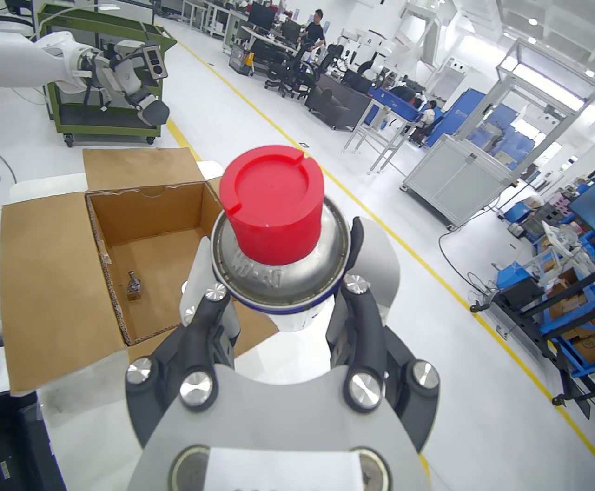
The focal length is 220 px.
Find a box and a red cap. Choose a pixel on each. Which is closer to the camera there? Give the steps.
Box: at (145, 212), depth: about 48.6 cm
Red cap: at (271, 191), depth: about 7.7 cm
Comparison: 7.7 < 48.6
Closer: red cap
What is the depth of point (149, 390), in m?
0.065
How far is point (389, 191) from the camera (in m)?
2.951
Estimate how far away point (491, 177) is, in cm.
246.7
